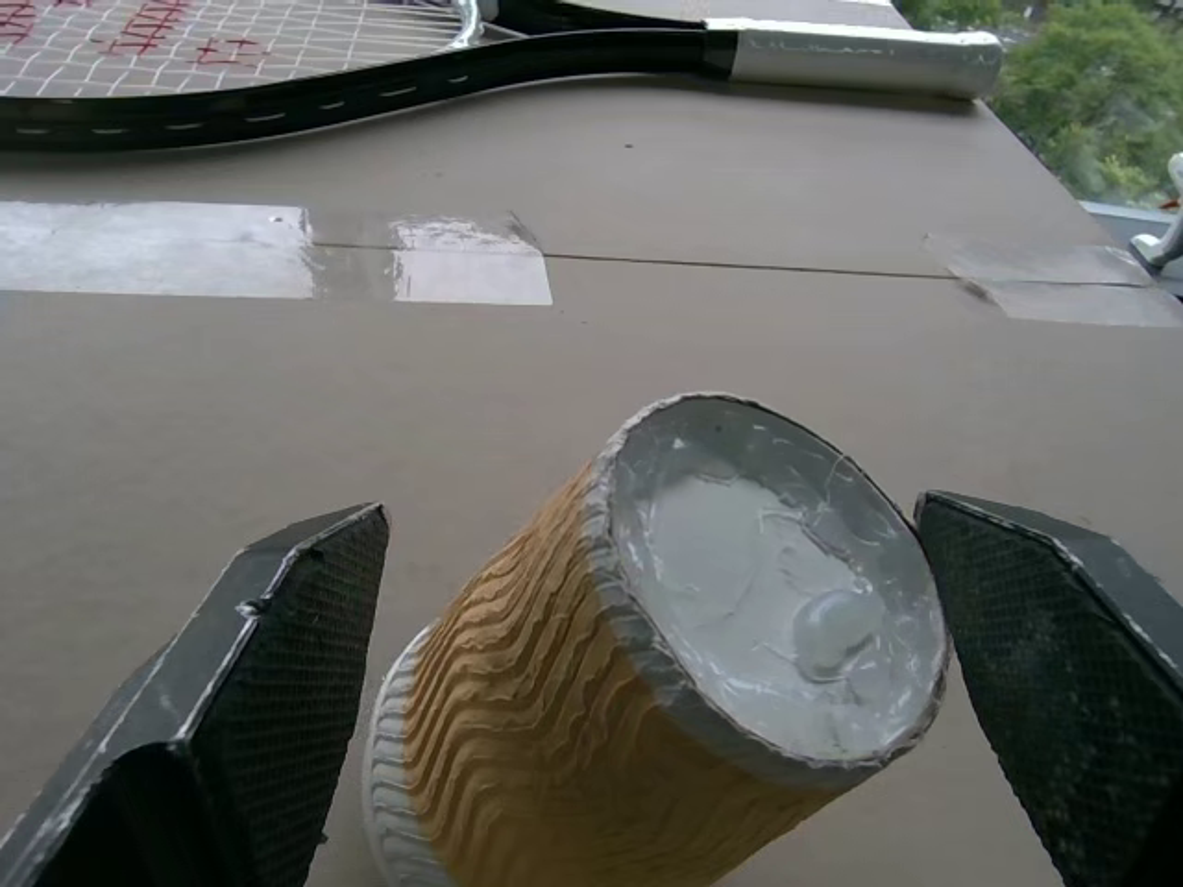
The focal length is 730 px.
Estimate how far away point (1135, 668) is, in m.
0.062
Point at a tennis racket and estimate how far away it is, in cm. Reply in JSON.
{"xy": [557, 56], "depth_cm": 34.9}
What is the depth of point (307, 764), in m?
0.073
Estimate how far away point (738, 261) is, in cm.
28.6
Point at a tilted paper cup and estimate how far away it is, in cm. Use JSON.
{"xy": [684, 686], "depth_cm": 7.2}
